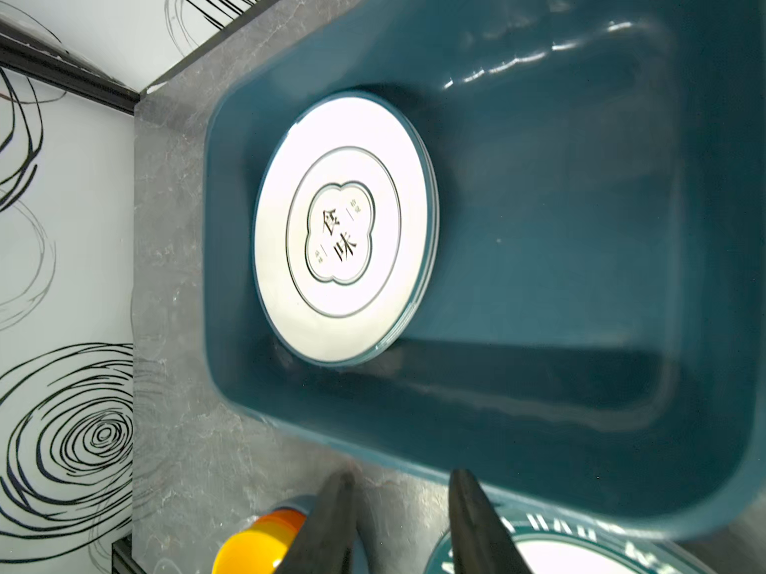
TCP to the dark teal plastic bin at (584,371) along tool axis = 9.1 centimeters
the dark teal plastic bin left-right offset from the jaws = 10.9 centimeters to the right
